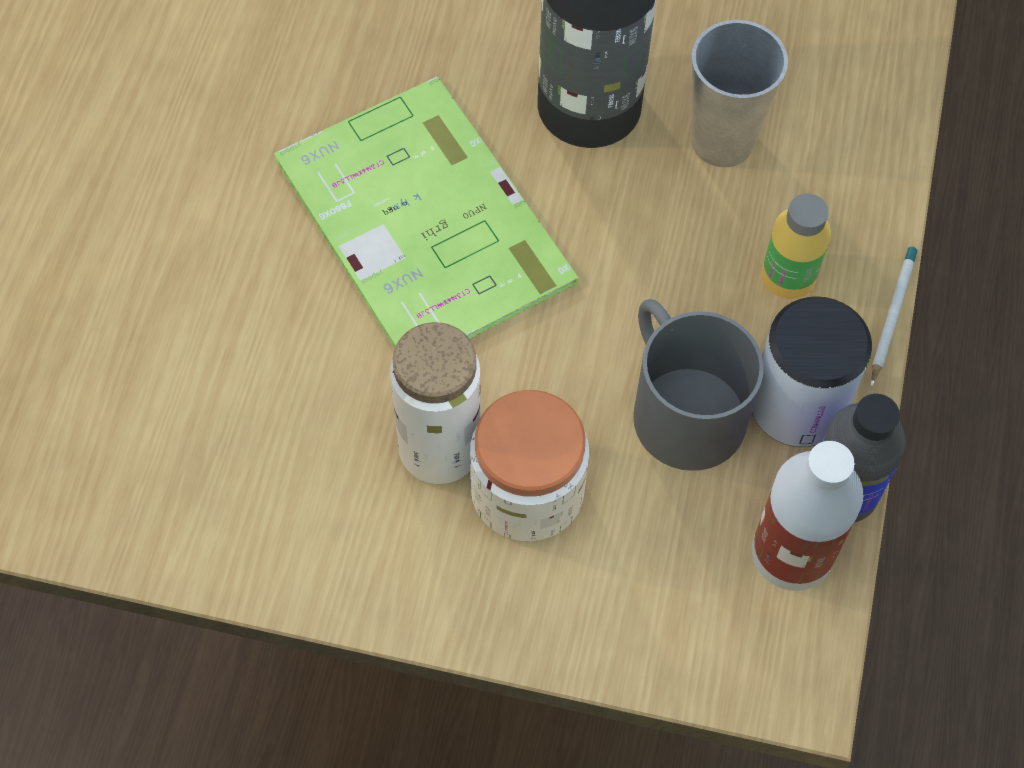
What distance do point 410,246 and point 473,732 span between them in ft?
2.941

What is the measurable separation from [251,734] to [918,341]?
3.347ft

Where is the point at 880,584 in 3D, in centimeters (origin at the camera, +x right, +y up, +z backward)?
(46.5, -25.3, -221.8)

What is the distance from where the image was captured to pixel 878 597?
7.251 ft

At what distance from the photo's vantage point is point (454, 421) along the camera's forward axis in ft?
4.024

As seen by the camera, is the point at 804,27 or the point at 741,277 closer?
the point at 741,277

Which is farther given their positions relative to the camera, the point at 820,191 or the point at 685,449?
the point at 820,191

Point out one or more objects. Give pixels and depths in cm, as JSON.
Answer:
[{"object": "cup", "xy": [739, 71], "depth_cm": 142.6}, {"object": "mug", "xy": [695, 382], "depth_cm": 136.0}]

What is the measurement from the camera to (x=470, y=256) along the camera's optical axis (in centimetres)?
140.2

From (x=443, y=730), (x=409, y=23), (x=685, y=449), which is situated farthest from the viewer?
(x=443, y=730)

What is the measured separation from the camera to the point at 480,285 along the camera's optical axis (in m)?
1.390

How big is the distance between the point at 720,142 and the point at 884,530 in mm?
968

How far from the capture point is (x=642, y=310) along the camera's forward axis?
1324mm

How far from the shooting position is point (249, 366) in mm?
1366

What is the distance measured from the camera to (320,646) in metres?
1.274

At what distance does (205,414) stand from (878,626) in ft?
3.701

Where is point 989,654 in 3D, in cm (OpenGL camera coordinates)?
(59.2, -33.5, -217.9)

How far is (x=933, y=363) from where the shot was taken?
235.9 cm
